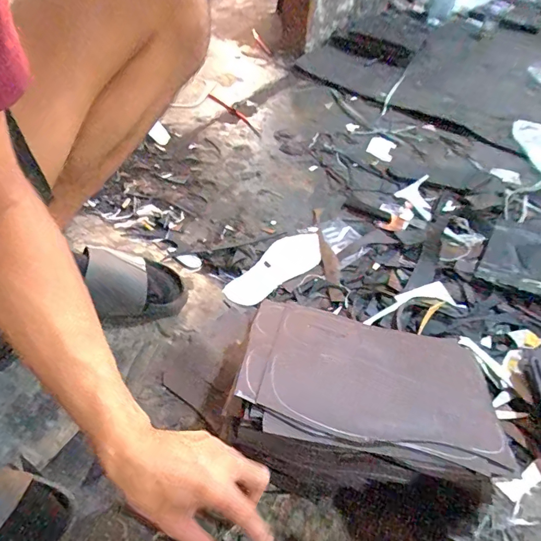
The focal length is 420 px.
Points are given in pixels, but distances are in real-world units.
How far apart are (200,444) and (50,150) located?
32.9cm

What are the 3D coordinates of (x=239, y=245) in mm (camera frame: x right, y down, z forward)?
(-55, -45, 746)

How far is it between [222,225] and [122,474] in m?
0.533

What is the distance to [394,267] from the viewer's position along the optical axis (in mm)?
752

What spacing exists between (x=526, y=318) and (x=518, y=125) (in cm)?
61.7

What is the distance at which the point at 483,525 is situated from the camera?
0.435 m

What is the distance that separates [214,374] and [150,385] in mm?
79

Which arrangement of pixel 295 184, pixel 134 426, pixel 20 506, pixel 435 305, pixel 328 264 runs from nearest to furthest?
pixel 134 426 < pixel 20 506 < pixel 435 305 < pixel 328 264 < pixel 295 184

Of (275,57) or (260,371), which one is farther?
(275,57)

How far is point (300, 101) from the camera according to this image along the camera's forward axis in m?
1.206

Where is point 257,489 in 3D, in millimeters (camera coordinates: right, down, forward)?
(-11, 194, 368)

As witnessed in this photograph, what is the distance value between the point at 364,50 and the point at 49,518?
4.694 feet

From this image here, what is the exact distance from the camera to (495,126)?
1118mm

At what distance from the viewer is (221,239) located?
773mm

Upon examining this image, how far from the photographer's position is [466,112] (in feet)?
3.982

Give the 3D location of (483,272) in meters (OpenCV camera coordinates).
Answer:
(0.371, 0.003, 0.723)

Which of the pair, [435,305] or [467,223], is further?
[467,223]

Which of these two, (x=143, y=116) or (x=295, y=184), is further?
(x=295, y=184)

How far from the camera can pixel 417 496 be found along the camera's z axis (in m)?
0.415

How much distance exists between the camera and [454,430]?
1.423ft

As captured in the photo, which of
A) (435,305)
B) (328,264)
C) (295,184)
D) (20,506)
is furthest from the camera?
(295,184)

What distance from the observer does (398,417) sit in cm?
43.2

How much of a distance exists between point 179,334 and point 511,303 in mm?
540
